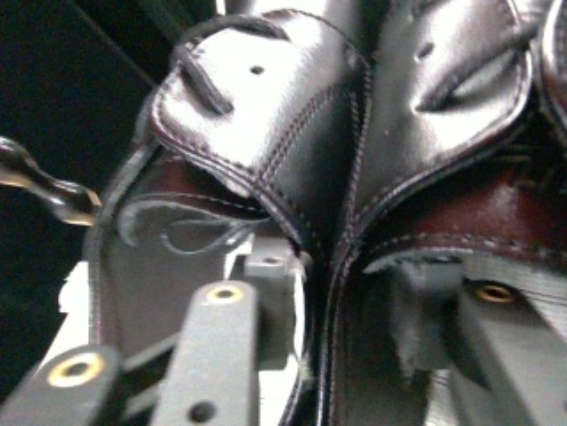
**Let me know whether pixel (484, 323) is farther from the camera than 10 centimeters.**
no

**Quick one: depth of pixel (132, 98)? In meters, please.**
About 1.398 meters.

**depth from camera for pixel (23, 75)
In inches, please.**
About 43.4 inches from the camera.

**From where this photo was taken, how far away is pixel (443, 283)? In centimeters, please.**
7.5 centimeters from the camera.

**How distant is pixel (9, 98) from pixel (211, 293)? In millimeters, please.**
Looks like 1274 millimeters.

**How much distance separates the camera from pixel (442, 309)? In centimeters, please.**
Approximately 7.5 centimeters.

